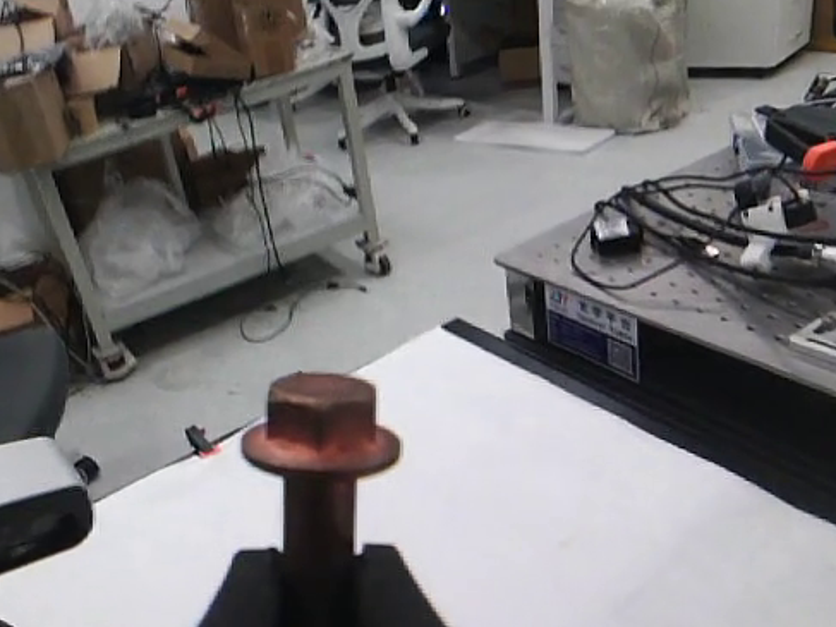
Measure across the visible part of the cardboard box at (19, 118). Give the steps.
Real size ~ 20.7 cm
Edges: (10, 80), (32, 167)
Size in the image = sqrt((32 - 10)**2 + (167 - 80)**2) = 90 px
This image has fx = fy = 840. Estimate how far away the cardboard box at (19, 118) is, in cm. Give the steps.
Distance = focal length * real size / size in the image = 840 * 20.7 / 90 = 193.2 cm
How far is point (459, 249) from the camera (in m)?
2.559
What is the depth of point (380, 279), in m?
2.513
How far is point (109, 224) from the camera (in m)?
2.536
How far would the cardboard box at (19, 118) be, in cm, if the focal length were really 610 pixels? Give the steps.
Distance = focal length * real size / size in the image = 610 * 20.7 / 90 = 140.3 cm
